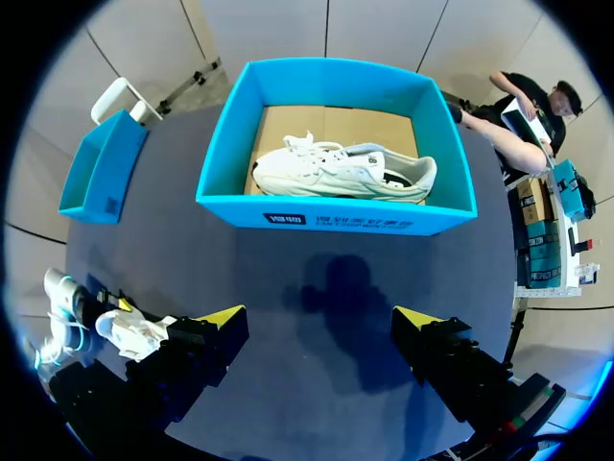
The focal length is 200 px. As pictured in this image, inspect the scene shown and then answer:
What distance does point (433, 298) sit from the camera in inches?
13.03

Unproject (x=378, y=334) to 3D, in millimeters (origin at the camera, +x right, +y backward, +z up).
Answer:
(103, -319, -175)

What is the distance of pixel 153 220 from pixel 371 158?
47.3cm

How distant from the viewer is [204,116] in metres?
0.402

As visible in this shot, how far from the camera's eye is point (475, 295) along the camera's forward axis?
33.1cm

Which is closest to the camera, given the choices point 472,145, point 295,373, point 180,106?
point 295,373

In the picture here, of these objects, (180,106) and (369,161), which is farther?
(180,106)

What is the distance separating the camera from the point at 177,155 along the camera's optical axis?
0.380 metres

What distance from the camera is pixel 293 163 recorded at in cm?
29.0

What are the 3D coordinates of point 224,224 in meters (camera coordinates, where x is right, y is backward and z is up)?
(-0.179, -0.350, 0.023)

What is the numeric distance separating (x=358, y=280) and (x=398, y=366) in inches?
7.62

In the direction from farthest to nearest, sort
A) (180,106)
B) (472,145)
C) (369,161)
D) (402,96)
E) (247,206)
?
(180,106)
(472,145)
(402,96)
(369,161)
(247,206)

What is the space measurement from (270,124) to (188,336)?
0.433m

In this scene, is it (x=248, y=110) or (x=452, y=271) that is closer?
(x=248, y=110)

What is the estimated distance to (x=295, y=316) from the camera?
32.3 centimetres

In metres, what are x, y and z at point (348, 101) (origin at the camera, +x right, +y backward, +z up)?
(0.063, -0.375, 0.300)

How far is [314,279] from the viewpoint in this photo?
1.101 ft

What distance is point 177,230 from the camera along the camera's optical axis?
346 mm

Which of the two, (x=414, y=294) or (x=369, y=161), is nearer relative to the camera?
(x=369, y=161)

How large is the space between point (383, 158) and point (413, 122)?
0.790ft

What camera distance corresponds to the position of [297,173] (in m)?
0.283

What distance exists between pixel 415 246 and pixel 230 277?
0.344 meters

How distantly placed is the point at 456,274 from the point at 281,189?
369 mm
